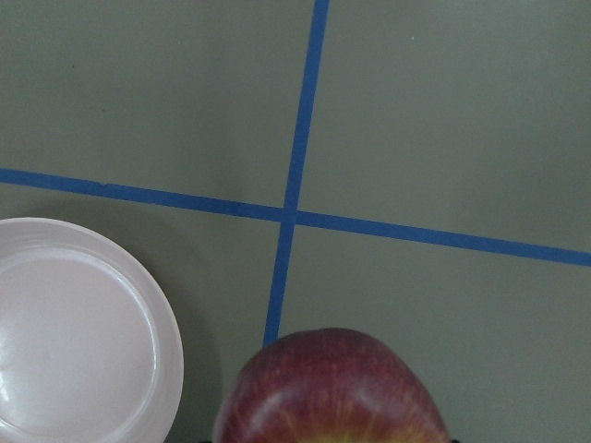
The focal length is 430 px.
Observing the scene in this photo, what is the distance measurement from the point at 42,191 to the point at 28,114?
0.180 ft

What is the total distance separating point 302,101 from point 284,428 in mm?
226

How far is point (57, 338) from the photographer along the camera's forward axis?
1.000 feet

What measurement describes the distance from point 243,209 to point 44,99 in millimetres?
160

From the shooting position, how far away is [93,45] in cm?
30.1

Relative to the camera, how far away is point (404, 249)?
0.313m

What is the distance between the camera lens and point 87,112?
30.3 cm

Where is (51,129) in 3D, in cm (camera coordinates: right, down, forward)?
(-17.3, -6.7, 30.4)

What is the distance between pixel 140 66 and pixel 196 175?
8.5cm

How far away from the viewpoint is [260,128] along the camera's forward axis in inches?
12.04

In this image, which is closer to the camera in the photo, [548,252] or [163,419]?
[163,419]

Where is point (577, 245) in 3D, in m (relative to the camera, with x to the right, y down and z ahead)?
(0.208, 0.017, 0.315)

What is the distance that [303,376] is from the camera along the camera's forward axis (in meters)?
0.147

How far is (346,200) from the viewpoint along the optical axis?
1.018 feet

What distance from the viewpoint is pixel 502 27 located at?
0.999 feet

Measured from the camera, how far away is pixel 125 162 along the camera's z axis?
306 millimetres

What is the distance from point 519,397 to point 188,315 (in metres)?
0.254

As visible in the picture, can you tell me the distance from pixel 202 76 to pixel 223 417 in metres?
0.233

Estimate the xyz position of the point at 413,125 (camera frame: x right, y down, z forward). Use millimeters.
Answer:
(85, -71, 308)
